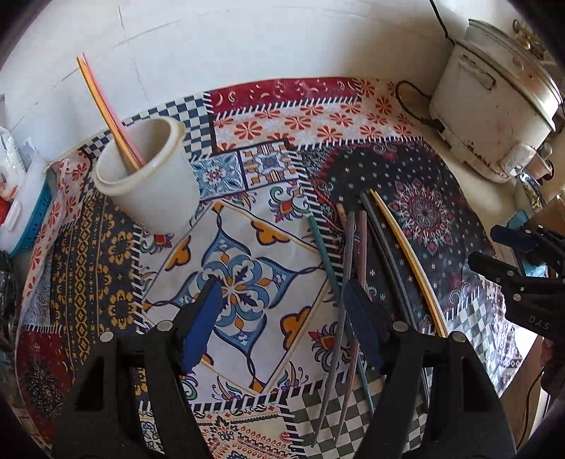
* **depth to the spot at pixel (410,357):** 0.055 m.
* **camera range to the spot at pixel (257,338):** 0.169 m.
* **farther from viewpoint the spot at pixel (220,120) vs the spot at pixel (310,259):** The spot at pixel (220,120).
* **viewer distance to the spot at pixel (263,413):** 0.136 m.
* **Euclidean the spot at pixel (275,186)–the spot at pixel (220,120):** 0.157 m.
